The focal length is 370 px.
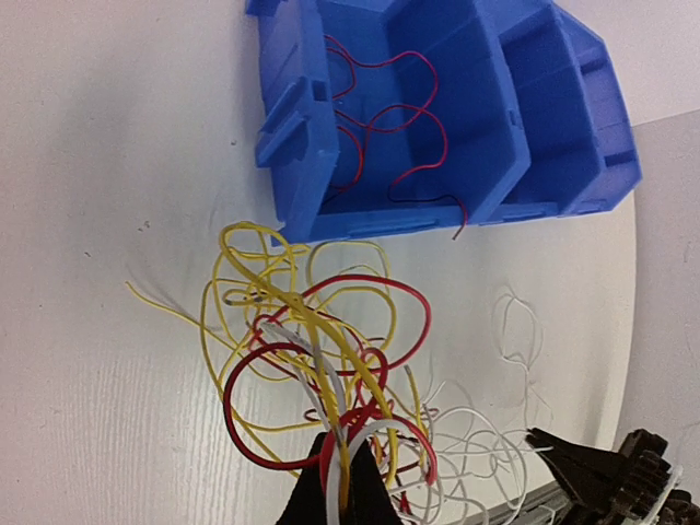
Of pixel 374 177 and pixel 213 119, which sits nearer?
pixel 213 119

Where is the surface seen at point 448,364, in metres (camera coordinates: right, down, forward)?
(0.103, 0.102, 0.332)

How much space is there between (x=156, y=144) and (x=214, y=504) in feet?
0.866

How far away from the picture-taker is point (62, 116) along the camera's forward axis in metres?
0.195

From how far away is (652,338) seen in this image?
556 mm

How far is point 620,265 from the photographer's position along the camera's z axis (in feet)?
1.790

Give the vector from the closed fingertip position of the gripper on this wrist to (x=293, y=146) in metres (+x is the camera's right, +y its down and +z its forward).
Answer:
(-0.025, -0.114, 0.107)

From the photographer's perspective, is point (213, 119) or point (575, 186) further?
point (575, 186)

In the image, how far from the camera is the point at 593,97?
0.399 m

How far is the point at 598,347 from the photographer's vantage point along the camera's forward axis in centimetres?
48.8

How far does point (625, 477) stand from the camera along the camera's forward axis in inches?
7.10

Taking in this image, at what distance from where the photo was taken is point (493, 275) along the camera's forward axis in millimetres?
367

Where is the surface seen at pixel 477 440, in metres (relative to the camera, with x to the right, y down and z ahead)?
(0.148, 0.197, 0.348)

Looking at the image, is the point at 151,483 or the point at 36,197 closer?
the point at 36,197

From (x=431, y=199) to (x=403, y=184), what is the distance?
2.9 cm

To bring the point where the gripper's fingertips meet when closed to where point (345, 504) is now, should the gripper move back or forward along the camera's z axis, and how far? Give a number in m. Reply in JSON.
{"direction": "back", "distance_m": 0.026}

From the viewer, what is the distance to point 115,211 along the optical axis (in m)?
0.213

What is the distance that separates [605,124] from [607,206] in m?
0.112

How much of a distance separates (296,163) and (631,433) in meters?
0.319

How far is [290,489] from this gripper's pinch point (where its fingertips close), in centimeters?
21.1

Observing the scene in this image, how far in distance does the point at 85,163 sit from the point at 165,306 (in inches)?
4.40

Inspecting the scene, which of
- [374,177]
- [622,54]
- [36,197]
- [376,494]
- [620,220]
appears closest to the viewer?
[376,494]

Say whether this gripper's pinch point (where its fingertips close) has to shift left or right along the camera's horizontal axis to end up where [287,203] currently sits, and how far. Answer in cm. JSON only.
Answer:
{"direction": "left", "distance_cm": 3.3}

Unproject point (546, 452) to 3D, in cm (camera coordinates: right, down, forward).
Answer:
(15.8, 15.0, 22.8)

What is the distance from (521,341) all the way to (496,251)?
0.370 ft

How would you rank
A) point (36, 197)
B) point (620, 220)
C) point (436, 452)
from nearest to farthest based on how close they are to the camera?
point (36, 197)
point (436, 452)
point (620, 220)

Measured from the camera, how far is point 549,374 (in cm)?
41.5
